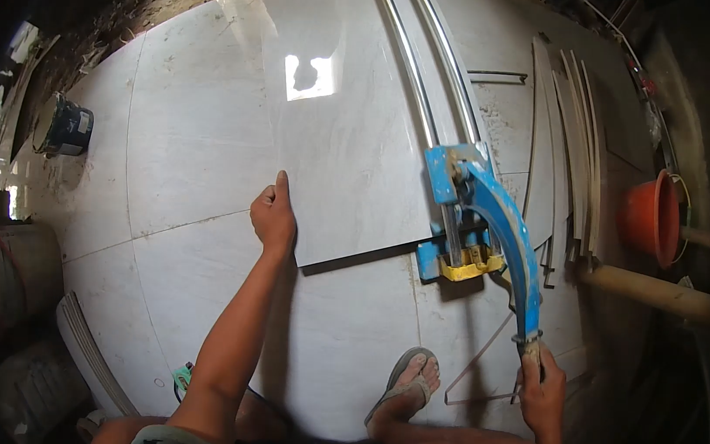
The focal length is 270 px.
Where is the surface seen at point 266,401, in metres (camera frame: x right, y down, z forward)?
(-0.200, 0.382, 0.466)

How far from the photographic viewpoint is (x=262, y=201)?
1.386ft

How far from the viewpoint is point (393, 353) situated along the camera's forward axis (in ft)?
1.63

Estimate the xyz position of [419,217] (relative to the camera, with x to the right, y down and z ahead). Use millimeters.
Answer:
(112, -9, 457)

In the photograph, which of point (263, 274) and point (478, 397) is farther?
point (478, 397)

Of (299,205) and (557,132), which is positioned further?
(557,132)

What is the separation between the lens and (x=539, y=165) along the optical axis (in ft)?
1.62

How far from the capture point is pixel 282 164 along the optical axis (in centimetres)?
44.2

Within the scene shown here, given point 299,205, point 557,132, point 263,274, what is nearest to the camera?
point 263,274

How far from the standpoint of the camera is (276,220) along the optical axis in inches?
16.28

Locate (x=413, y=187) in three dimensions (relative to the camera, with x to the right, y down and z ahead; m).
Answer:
(0.100, -0.060, 0.456)

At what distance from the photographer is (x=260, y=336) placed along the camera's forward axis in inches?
13.48

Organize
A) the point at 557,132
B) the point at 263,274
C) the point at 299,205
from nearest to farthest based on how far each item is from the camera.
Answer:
the point at 263,274 < the point at 299,205 < the point at 557,132

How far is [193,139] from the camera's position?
1.515ft

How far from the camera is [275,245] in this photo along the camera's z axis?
1.326ft

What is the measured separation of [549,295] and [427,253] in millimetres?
383

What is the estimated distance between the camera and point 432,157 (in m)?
0.40

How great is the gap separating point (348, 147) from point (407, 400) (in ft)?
1.62

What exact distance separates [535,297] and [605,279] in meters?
0.41

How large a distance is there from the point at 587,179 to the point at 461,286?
0.43 m

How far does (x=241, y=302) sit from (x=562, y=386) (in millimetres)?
458

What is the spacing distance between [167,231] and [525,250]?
62.9cm
